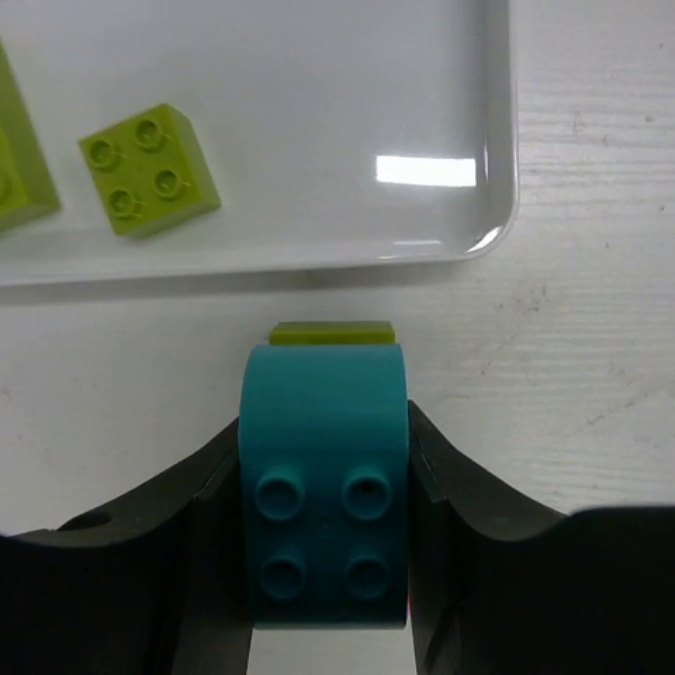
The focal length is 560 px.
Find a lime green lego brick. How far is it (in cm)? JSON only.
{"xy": [146, 165], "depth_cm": 17.0}
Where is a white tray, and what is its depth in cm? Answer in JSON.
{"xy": [325, 104], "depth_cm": 18.3}
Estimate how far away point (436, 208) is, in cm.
18.5
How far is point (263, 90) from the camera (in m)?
0.18
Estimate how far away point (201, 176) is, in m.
0.18
